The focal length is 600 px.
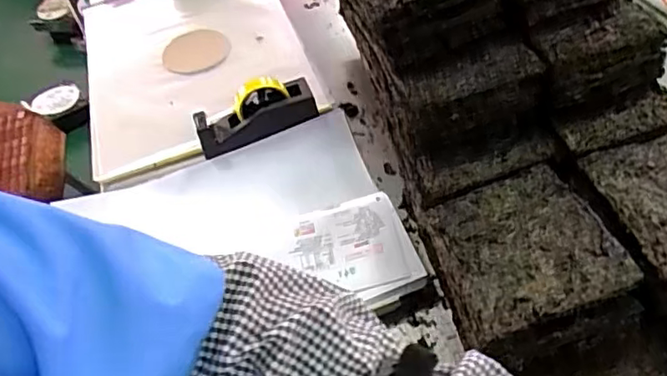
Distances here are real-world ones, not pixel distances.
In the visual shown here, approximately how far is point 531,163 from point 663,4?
0.582 meters

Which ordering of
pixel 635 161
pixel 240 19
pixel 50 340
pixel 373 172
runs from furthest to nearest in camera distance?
pixel 240 19, pixel 373 172, pixel 635 161, pixel 50 340

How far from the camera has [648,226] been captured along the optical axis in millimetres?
635

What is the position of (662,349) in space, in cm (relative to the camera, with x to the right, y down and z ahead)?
(35.4, 17.4, 62.2)

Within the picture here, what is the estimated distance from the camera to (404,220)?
869 millimetres

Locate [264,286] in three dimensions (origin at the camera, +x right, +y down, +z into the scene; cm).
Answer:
(-4.0, 5.7, 35.5)

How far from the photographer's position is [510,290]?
0.619 m

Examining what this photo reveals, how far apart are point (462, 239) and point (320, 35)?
0.758 m

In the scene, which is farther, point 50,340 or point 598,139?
point 598,139

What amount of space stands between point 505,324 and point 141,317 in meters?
0.406

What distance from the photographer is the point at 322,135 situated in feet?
3.197

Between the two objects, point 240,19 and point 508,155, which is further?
point 240,19

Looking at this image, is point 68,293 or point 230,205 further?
point 230,205

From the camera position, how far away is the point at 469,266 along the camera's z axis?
2.125 ft

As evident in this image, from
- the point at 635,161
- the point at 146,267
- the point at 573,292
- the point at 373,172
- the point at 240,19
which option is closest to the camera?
the point at 146,267

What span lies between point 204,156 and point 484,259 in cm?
54.4

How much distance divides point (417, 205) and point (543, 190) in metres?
0.158

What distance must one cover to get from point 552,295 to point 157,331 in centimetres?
43.3

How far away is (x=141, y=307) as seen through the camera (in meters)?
0.295

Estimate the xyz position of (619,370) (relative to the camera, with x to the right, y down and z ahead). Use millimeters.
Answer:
(301, 192, 613)

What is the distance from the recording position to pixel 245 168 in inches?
38.29

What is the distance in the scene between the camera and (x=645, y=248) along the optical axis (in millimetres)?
615

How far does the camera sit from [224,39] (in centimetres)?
120.5
